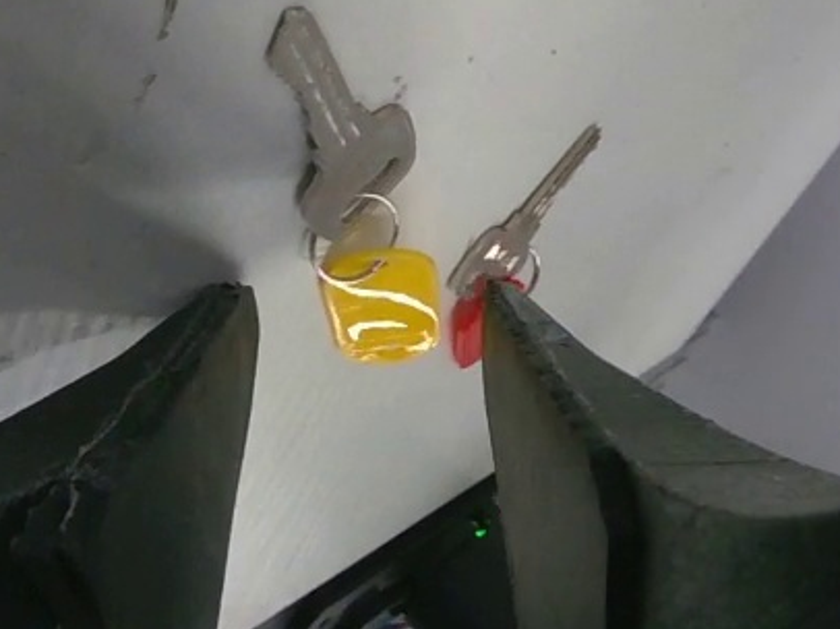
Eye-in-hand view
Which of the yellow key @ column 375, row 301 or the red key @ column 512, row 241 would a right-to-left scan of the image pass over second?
The yellow key.
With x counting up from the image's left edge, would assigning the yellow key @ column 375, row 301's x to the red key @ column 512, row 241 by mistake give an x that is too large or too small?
Too small.
